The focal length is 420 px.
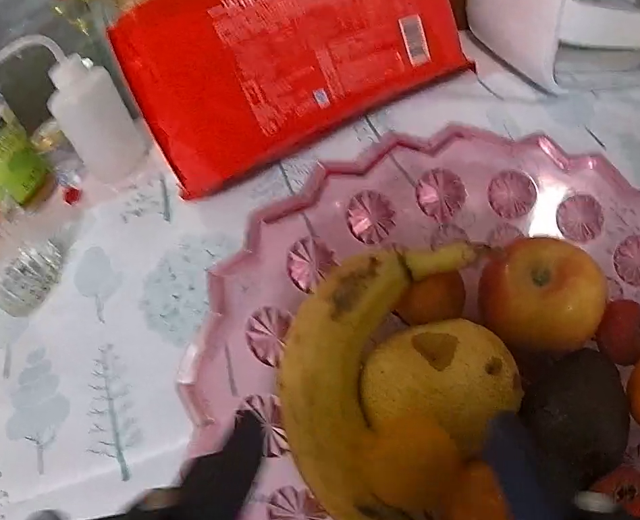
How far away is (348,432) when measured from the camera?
15.0 centimetres

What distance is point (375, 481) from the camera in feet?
0.448

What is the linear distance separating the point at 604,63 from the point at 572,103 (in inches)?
2.54

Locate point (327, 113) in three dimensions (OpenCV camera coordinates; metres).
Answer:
(0.003, -0.113, 0.308)

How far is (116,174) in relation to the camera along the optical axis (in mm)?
363

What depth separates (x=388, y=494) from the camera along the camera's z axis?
133 mm

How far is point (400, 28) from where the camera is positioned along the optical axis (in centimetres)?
30.2

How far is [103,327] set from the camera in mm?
270

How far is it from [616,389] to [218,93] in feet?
0.957

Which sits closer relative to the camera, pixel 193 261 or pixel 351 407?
pixel 351 407

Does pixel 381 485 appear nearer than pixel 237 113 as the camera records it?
Yes

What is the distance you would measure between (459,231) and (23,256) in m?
0.348

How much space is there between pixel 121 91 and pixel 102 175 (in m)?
0.085

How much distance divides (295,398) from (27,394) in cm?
24.0

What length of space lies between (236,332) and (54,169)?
13.23 inches

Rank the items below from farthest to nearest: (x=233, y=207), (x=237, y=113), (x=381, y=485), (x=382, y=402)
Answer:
(x=233, y=207), (x=237, y=113), (x=382, y=402), (x=381, y=485)

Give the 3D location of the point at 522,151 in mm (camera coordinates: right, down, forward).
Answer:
(115, -66, 216)

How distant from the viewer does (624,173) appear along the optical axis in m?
0.277

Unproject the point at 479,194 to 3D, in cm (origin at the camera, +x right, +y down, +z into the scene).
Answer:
(9.2, -4.0, 22.9)

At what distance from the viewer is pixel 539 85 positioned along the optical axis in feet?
1.128

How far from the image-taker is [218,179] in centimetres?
30.1

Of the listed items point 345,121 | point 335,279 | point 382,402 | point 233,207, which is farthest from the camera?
point 345,121

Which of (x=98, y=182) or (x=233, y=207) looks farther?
(x=98, y=182)
